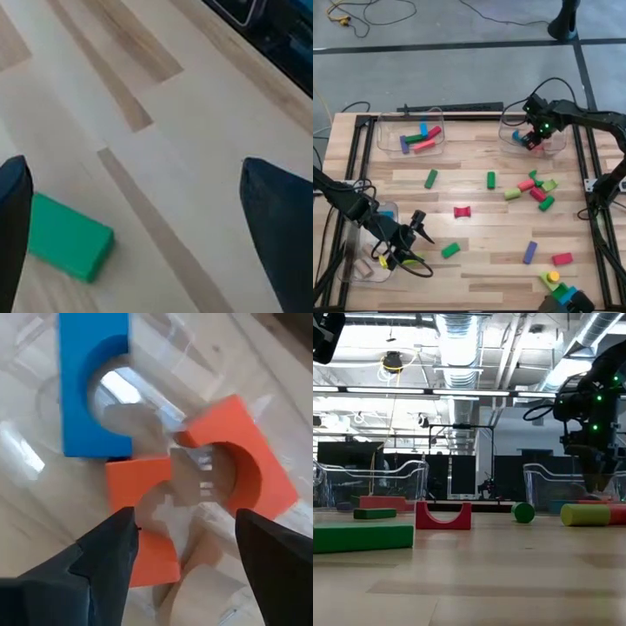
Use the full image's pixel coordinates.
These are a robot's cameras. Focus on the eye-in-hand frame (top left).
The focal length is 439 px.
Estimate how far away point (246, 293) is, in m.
0.220
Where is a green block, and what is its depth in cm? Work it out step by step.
Location: (64, 238)
Endpoints: (51, 264), (78, 211)
Span in pixels = sqrt((78 - 51)^2 + (264 - 211)^2) = 59 px
Real span ≈ 3.1 cm
Depth = focal length * real span / span in pixels = 439 * 3.1 / 59 = 23.1 cm
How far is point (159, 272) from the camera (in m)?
0.230
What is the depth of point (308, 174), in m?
0.254
